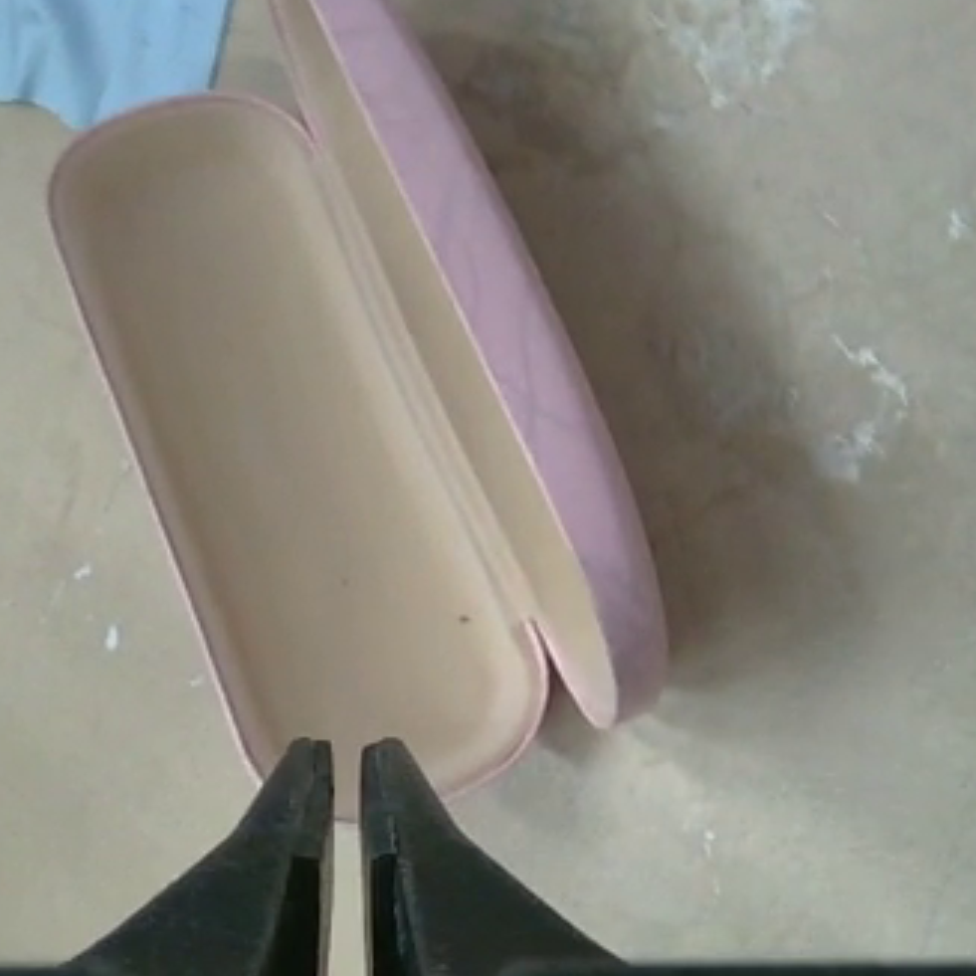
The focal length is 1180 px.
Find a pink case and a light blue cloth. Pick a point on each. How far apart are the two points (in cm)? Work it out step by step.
Pink case: pixel (365, 425), depth ≈ 24.6 cm
Light blue cloth: pixel (85, 10), depth ≈ 30.9 cm
Difference across the image ≈ 14.3 cm
Depth difference = 30.9 − 24.6 = 6.3 cm
Distance = √(difference across the image² + depth difference²) = √(14.3² + 6.3²) = 15.6 cm
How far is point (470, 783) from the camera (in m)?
0.229
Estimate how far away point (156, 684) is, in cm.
31.5
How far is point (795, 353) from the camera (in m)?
0.194
